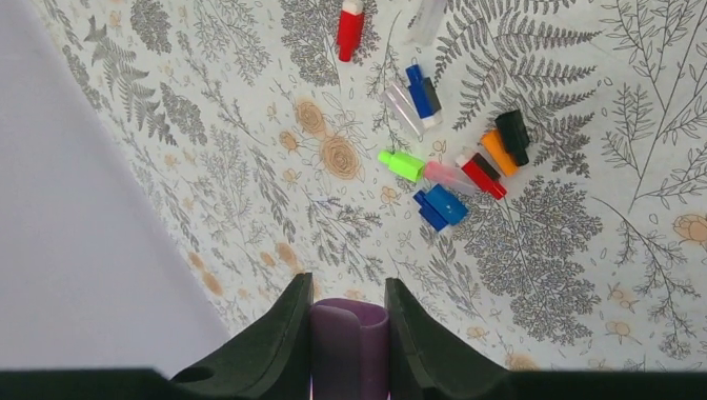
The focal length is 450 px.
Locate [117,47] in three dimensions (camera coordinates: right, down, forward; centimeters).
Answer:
(-25.0, -16.1, 48.9)

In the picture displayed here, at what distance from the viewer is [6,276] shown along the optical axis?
518mm

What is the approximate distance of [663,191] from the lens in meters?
0.252

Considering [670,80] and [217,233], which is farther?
[217,233]

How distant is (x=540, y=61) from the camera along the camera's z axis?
258mm

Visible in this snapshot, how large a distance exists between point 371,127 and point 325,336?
0.250m

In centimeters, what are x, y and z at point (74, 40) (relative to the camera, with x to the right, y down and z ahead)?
(-32.2, -18.3, 53.3)

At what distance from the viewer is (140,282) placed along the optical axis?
62.8 cm

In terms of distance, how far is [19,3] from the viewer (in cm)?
55.8

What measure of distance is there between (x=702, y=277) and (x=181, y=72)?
1.478 ft

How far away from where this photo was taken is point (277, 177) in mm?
443

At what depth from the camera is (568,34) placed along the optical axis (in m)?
0.243

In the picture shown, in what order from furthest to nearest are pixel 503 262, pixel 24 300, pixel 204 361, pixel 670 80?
pixel 24 300, pixel 503 262, pixel 670 80, pixel 204 361

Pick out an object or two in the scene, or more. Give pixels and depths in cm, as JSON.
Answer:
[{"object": "stubby purple pen cap", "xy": [349, 363], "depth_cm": 11.3}]

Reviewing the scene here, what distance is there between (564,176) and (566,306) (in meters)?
0.106

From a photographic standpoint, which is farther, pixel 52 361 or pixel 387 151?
pixel 52 361

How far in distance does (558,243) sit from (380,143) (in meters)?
0.147

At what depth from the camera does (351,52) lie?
1.050 ft
